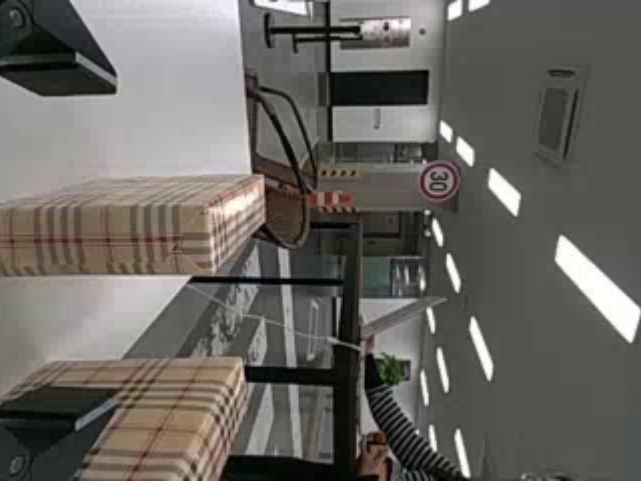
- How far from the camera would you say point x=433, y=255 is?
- 35.7 feet
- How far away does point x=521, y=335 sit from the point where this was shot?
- 15.8 feet
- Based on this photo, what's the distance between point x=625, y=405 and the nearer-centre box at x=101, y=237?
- 11.8 feet
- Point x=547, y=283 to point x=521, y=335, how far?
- 3.1 feet
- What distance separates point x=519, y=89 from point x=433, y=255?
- 20.7 feet
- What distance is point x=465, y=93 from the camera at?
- 25.4 feet
